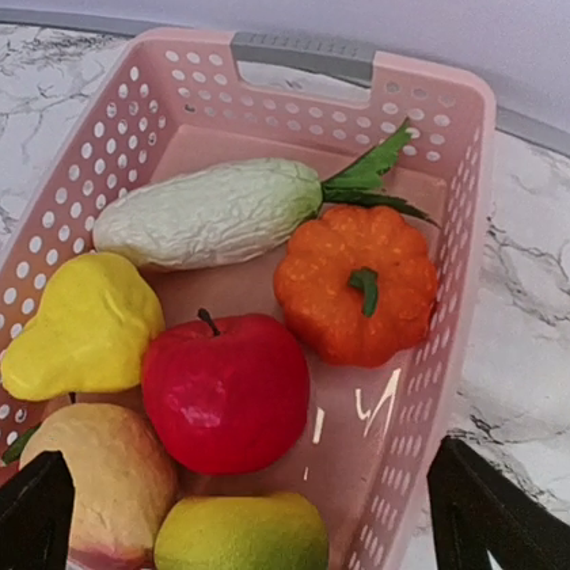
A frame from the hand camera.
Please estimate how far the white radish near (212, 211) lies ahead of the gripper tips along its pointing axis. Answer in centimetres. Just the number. 15.7
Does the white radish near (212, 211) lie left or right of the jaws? left
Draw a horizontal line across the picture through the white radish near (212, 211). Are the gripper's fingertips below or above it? below
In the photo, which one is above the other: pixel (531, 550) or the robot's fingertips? the robot's fingertips
